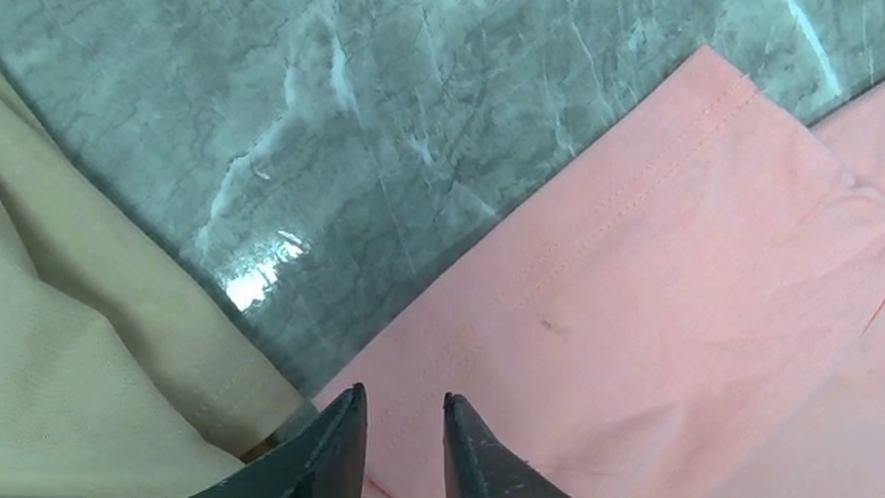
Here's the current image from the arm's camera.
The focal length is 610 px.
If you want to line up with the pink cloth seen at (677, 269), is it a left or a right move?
Right, I think.
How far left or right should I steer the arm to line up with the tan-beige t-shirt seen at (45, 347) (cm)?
My estimate is 9.7 cm left.
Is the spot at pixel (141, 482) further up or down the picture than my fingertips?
In the picture, the spot at pixel (141, 482) appears further down.
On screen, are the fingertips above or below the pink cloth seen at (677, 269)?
In the 2D image, the fingertips are below the pink cloth seen at (677, 269).
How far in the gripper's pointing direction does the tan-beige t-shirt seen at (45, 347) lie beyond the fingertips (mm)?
17 mm more.
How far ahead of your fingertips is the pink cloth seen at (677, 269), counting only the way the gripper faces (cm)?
7.2 cm in the pointing direction.
